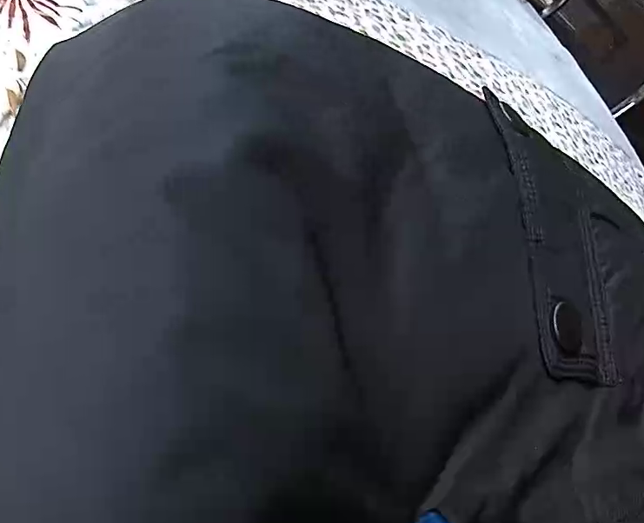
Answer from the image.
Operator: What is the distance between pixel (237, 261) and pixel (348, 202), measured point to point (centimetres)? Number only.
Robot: 4.9
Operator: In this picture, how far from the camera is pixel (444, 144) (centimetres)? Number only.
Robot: 19.4
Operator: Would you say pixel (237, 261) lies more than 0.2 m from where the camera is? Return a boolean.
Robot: False
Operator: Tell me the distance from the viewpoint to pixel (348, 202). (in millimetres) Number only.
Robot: 149
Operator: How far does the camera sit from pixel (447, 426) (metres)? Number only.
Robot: 0.135
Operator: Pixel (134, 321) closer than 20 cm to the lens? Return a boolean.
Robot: True
